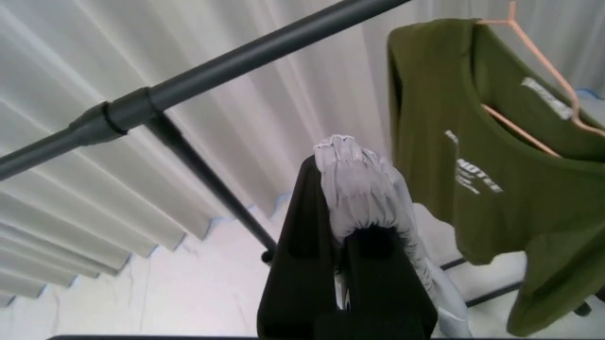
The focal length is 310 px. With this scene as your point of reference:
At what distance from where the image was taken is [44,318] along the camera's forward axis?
162.1 centimetres

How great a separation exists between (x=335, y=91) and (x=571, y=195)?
2.740 feet

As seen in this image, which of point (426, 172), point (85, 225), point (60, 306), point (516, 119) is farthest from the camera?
point (60, 306)

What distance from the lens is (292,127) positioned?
1.242 m

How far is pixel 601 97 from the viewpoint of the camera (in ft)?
4.543

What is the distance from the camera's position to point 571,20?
1.077 m

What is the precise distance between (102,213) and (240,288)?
2.248ft

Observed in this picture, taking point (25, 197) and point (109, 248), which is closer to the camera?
point (25, 197)

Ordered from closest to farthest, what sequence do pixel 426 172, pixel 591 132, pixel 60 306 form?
pixel 591 132 → pixel 426 172 → pixel 60 306

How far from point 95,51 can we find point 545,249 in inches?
43.96

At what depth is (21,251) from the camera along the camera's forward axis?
1383 mm

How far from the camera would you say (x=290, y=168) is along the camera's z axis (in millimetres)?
1439

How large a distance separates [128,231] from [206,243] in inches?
14.65

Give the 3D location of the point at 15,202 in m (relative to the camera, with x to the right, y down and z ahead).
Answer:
(-1.095, 0.118, 1.162)

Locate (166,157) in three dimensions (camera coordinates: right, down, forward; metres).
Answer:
(-0.529, -0.058, 1.207)

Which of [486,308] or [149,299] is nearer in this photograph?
[486,308]

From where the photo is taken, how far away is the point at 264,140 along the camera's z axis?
4.205 ft

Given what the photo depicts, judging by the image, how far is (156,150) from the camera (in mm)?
1177

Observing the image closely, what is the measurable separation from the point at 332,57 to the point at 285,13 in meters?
0.218

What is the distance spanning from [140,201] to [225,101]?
62.0cm

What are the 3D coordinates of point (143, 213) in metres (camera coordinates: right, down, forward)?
(-0.715, 0.191, 1.383)

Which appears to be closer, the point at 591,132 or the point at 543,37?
the point at 591,132

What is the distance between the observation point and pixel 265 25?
0.890m
